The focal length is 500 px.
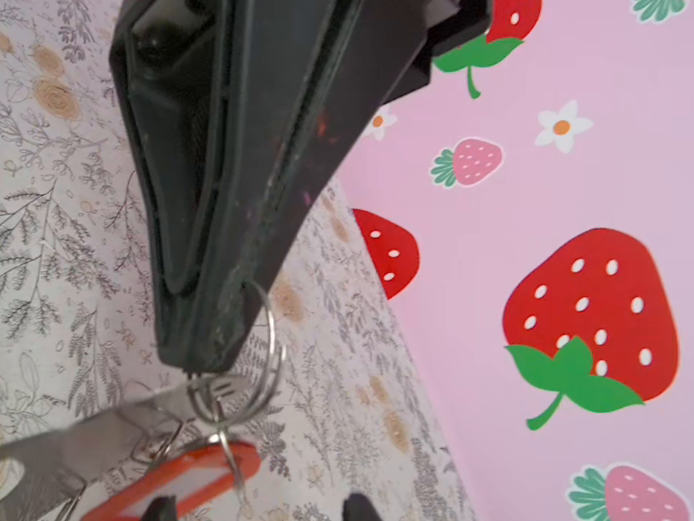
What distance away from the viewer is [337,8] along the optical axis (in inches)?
3.73

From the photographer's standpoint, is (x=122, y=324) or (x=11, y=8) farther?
(x=11, y=8)

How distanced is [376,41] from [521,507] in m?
0.618

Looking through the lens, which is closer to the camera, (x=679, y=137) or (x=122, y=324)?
(x=122, y=324)

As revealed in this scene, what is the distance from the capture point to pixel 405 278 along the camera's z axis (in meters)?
0.746

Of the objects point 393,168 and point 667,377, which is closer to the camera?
point 667,377

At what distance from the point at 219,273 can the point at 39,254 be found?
25.4 centimetres

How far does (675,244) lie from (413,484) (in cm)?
36.4

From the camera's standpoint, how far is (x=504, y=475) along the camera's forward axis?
62.6 cm

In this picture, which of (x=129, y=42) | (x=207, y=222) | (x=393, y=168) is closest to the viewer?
(x=207, y=222)

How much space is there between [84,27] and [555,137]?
567 mm

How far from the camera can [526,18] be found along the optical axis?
73.8cm

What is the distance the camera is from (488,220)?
27.75 inches

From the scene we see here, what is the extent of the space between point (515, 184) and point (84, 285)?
1.843 feet

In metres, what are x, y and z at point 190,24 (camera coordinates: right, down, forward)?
(-0.035, -0.049, 0.104)

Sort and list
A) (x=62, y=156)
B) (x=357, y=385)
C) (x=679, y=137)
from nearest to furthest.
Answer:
(x=62, y=156) < (x=357, y=385) < (x=679, y=137)

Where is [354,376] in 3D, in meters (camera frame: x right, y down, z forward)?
(0.002, 0.111, 0.528)

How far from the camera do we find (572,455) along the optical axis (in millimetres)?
599

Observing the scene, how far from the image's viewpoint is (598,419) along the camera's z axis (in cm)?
59.5

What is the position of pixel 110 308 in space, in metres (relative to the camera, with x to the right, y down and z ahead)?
(-0.155, 0.029, 0.306)

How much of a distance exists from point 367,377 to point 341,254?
16.9 cm

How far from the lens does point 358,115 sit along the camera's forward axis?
10.0 cm

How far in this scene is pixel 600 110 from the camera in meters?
0.663
